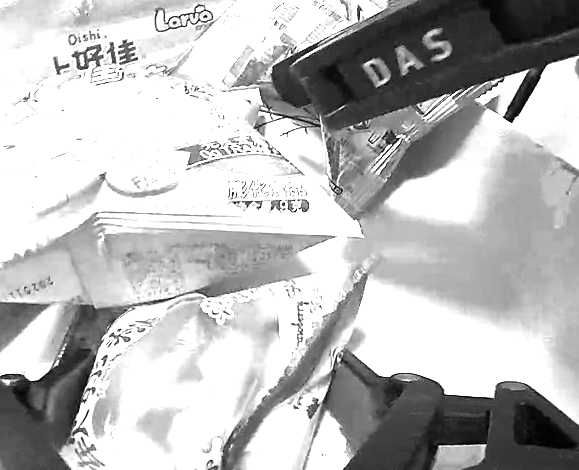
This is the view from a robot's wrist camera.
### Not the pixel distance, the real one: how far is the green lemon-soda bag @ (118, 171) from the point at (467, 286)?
Approximately 13.1 cm.

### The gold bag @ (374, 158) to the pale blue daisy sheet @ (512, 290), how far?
roughly 7.2 cm

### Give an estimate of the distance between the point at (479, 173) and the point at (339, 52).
About 10.3 cm, straight-line.

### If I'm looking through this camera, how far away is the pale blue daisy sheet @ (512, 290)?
Close to 17.2 cm.

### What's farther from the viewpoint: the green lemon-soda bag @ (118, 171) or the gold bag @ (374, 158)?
The gold bag, it's more distant.

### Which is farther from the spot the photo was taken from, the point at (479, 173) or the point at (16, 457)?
The point at (479, 173) is more distant.

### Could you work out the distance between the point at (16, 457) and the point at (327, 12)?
approx 17.4 cm

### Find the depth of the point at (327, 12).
I'd estimate 17.4 cm.

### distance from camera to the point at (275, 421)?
Maybe 11.4 cm.

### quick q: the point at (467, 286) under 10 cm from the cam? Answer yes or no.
no

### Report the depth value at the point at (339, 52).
The point at (339, 52) sits about 10.8 cm away.

